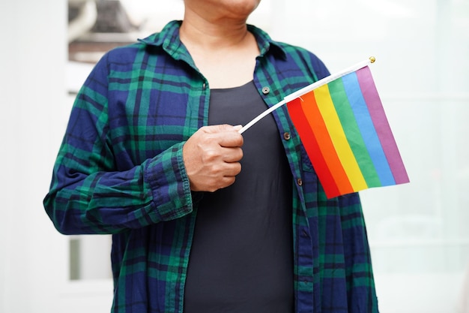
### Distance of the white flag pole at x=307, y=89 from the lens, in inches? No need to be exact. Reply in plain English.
Depth: 43 inches.

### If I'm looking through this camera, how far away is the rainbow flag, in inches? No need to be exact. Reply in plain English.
Looks like 44 inches.

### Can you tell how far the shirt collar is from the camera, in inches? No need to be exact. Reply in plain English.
Looks like 47 inches.

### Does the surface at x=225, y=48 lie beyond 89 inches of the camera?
No.

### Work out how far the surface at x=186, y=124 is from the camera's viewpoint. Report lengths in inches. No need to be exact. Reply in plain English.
I'd say 45 inches.

